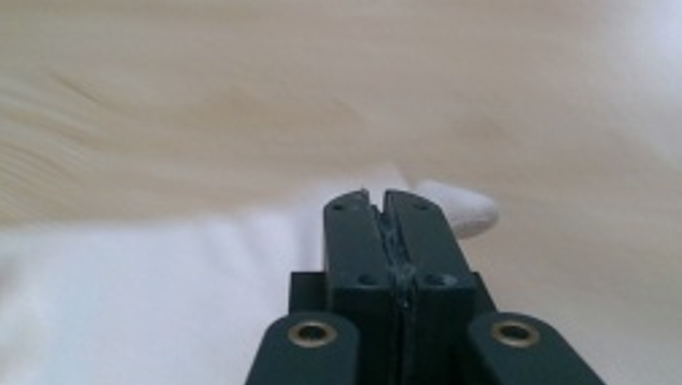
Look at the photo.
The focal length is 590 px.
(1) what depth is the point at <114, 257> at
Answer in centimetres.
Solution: About 18.3 centimetres
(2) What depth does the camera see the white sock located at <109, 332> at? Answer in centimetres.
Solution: About 16.8 centimetres
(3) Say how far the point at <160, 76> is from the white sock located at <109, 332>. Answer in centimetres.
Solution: About 10.4 centimetres
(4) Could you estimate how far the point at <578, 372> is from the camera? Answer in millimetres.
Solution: About 63 millimetres
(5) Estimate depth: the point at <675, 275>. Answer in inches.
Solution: About 5.6 inches
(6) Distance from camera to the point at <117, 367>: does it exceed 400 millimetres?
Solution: No
